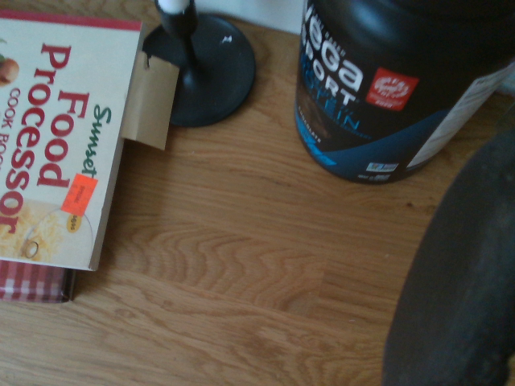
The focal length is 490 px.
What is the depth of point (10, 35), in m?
0.41
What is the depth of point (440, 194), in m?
0.41
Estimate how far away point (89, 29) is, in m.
0.41
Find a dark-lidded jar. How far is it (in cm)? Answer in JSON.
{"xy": [396, 72], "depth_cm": 23.8}
